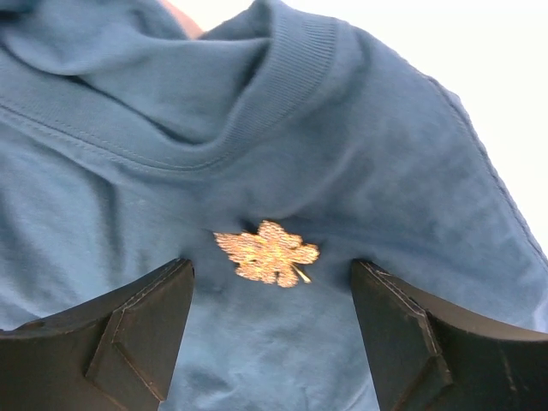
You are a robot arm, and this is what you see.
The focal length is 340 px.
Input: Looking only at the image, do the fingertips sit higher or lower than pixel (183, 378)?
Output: Higher.
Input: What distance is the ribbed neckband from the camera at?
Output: 10.7 cm.
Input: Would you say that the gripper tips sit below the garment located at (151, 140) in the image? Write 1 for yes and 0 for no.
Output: 1.
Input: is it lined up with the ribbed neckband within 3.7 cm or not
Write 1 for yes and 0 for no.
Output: 0
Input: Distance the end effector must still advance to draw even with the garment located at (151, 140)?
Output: 1.0 cm.
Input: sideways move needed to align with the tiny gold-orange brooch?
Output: 0.1 cm right.
